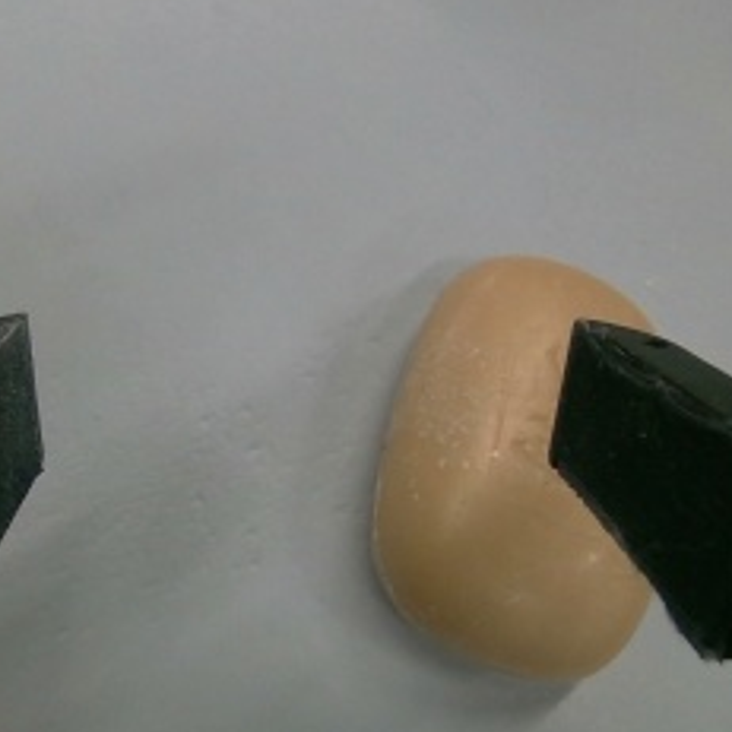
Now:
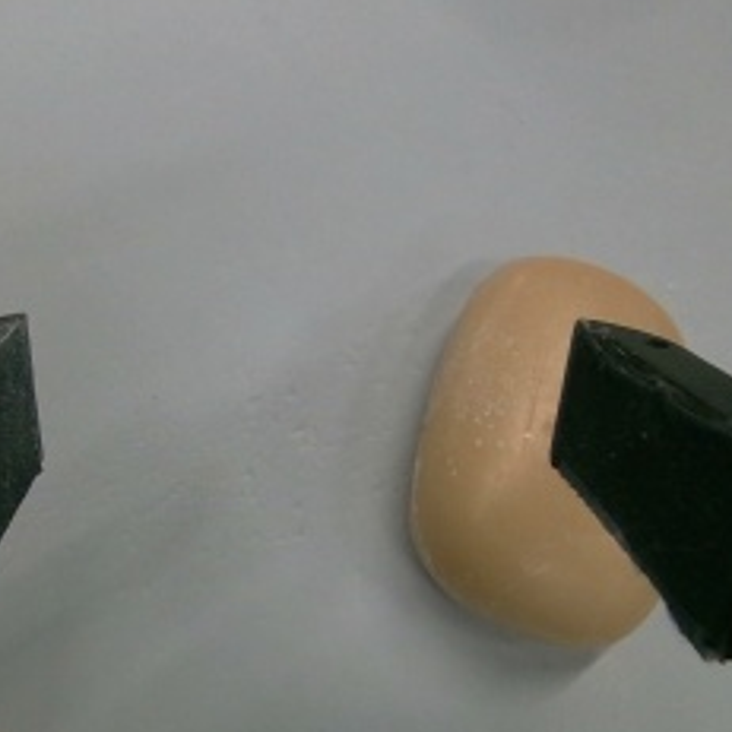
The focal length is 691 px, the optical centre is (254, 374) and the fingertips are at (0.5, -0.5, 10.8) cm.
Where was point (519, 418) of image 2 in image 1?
[486, 435]
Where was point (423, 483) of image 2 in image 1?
[384, 506]
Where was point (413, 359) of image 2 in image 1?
[376, 369]
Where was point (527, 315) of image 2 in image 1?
[495, 320]
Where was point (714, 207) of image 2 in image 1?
[691, 198]
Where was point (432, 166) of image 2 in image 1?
[399, 160]
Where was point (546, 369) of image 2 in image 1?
[515, 380]
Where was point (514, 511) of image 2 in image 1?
[481, 538]
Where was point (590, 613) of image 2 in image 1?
[565, 645]
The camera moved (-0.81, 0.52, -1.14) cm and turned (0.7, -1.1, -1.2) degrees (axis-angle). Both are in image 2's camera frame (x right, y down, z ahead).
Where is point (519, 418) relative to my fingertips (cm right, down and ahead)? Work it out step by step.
In image 1: (486, 435)
Lens distortion: small
Corrected for the turn = (486, 435) rotated by (-0.7, 1.1, 1.2) degrees = (500, 449)
Parallax in y = 449 - 418 = 31 px
Pixels from centre = 449 - 374 = 75 px
Depth = (focal length * move down - pixels from centre * move ahead) / parallax = (691 * 0.52 - 75 * (-1.14)) / 31 = (359.32 - (-85.5)) / 31 = 444.82 / 31 = 14.3 cm
Right of the camera = (x - centre x) * depth / focal length = (519 - 254) * 14.3 / 691 = 5.5 cm
Down from the camera = (y - centre y) * depth / focal length = (418 - 374) * 14.3 / 691 = 0.9 cm
Offset = (right, down, depth) - fingertips = (5.5, 0.9, 14.3) - (0.5, -0.5, 10.8) = (5.0, 1.4, 3.5) cm
If I closed now, would that point be between the fingertips? no
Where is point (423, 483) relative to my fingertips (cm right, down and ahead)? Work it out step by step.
In image 1: (384, 506)
Lens distortion: small
Corrected for the turn = (384, 506) rotated by (-0.7, 1.1, 1.2) degrees = (395, 518)
Parallax in y = 518 - 483 = 35 px
Pixels from centre = 518 - 374 = 144 px
Depth = (focal length * move down - pixels from centre * move ahead) / parallax = (691 * 0.52 - 144 * (-1.14)) / 35 = (359.32 - (-164.16)) / 35 = 523.48 / 35 = 15.0 cm
Right of the camera = (x - centre x) * depth / focal length = (423 - 254) * 15.0 / 691 = 3.7 cm
Down from the camera = (y - centre y) * depth / focal length = (483 - 374) * 15.0 / 691 = 2.4 cm
Offset = (right, down, depth) - fingertips = (3.7, 2.4, 15.0) - (0.5, -0.5, 10.8) = (3.2, 2.9, 4.2) cm
If I closed now, would that point be between the fingertips? no
